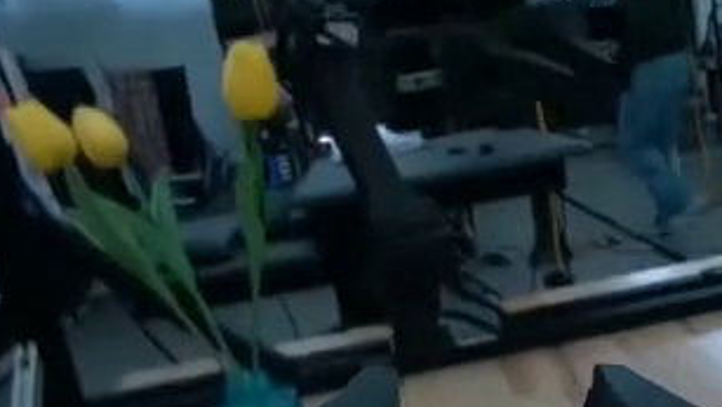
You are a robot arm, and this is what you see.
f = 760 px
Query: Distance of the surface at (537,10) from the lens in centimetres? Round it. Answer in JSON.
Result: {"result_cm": 50}
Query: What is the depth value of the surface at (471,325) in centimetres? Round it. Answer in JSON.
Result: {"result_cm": 77}
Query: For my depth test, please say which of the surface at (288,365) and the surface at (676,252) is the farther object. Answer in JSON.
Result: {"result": "surface at (676,252)"}
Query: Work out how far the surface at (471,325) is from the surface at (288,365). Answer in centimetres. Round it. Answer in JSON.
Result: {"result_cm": 19}
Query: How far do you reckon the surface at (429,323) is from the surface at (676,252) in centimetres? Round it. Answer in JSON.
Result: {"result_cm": 331}
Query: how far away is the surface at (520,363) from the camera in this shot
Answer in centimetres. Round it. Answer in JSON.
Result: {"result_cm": 72}
